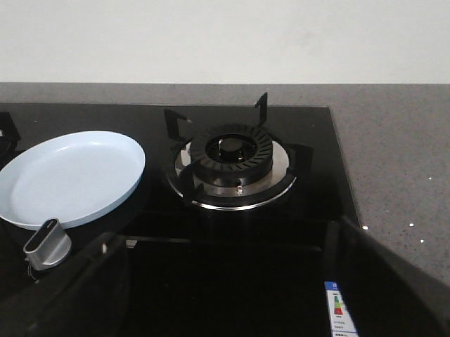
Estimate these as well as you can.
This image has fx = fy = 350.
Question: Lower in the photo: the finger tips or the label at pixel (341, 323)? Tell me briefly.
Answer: In the photo, the label at pixel (341, 323) appears lower than the finger tips.

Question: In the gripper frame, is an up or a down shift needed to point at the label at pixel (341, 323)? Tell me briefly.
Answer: Move down.

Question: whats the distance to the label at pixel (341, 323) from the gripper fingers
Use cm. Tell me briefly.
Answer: It's 22.8 cm.

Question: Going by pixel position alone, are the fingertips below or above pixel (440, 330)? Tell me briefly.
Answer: The fingertips appear above pixel (440, 330) in the picture.

